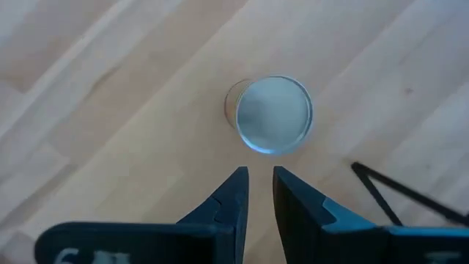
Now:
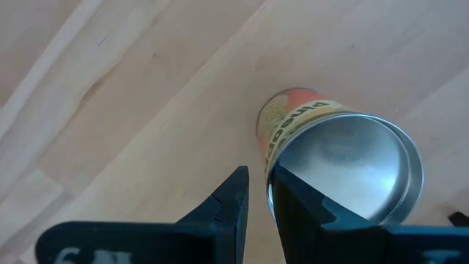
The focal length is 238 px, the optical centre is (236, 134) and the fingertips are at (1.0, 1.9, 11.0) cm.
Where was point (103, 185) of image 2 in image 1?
[104, 155]
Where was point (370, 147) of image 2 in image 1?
[292, 112]
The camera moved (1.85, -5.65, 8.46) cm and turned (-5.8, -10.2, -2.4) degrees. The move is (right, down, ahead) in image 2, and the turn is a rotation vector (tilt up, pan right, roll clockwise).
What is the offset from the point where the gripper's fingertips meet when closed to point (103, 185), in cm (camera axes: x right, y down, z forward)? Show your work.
In image 1: (104, 155)
Lens distortion: small
With the camera's turn undone = (104, 155) rotated by (5.8, 10.2, 2.4) degrees = (155, 126)
Shift in y = 126 - 185 = -59 px
Pixels from centre = 126 - 134 = -8 px
Depth = (focal length × move down - pixels from centre × move ahead) / shift = (238 × (-5.65) - (-8) × 8.46) / (-59) = (-1344.7 - (-67.68)) / (-59) = -1277.02 / (-59) = 21.6 cm
Right of the camera = (x - centre x) × depth / focal length = (103 - 236) × 21.6 / 238 = -12.1 cm
Down from the camera = (y - centre y) × depth / focal length = (185 - 134) × 21.6 / 238 = 4.6 cm
From the fingertips = (right, down, depth) - fingertips = (-12.1, 4.6, 21.6) - (1.0, 1.9, 11.0) = (-13.1, 2.7, 10.6) cm
Between the fingers? no
